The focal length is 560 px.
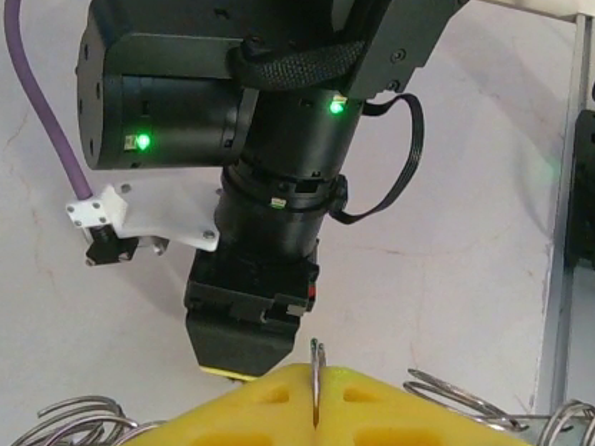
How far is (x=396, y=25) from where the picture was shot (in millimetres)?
198

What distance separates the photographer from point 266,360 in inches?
12.39

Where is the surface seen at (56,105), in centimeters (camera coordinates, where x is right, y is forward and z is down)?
(-23.2, 53.9, -11.4)

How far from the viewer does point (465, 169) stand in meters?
0.505

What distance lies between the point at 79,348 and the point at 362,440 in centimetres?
35.4

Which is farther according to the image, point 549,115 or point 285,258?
point 549,115

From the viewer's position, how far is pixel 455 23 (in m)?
0.658

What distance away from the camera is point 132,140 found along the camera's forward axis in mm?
212

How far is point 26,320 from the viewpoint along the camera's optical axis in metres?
0.396

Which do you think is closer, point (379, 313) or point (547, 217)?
point (379, 313)

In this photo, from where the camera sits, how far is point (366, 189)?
1.593 feet

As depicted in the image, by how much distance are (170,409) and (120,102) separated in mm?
226

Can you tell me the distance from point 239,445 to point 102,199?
235 millimetres

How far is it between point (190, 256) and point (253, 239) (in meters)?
0.167

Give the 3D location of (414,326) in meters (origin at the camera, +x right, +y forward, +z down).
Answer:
(0.083, 0.404, 0.073)

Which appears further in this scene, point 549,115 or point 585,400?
point 549,115

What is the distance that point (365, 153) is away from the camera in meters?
0.512

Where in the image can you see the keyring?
(318,362)
